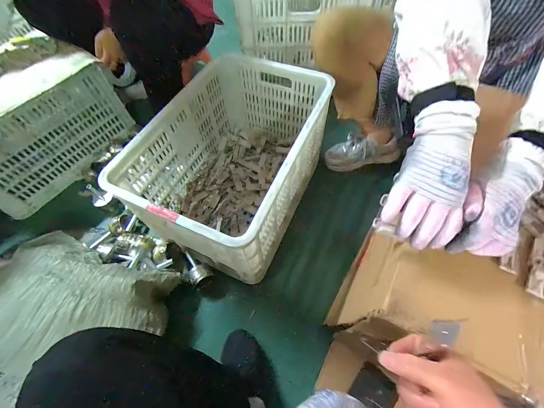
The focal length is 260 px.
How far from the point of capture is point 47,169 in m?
0.843

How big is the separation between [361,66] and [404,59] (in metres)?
0.364

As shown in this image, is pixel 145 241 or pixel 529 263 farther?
pixel 145 241

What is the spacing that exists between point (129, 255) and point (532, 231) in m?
0.877

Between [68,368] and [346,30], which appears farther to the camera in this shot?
[346,30]

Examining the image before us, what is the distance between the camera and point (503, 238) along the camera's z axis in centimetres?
34.0

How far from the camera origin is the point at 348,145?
0.868 meters

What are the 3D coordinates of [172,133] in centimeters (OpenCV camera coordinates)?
(-26.4, -18.7, 68.0)

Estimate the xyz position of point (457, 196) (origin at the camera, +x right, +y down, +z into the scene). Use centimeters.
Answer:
(22.9, -0.9, 31.7)

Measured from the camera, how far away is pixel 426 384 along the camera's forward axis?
23.6cm

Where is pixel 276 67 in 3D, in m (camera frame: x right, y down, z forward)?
(0.014, -0.383, 0.717)

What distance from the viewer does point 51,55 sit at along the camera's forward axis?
86.8 centimetres

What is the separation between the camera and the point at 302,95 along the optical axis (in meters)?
0.762

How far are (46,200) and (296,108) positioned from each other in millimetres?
933

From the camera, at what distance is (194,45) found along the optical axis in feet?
3.115

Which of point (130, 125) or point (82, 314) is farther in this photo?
point (130, 125)

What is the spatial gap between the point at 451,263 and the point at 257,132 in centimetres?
71.7

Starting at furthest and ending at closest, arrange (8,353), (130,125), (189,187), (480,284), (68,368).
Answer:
(130,125), (189,187), (8,353), (480,284), (68,368)

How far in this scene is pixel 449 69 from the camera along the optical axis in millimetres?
327

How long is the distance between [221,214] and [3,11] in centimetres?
91.7

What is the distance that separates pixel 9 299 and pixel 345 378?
79.9 cm

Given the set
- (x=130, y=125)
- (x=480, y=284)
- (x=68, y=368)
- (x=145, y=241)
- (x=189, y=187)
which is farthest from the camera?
(x=130, y=125)

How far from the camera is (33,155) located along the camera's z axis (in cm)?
76.3
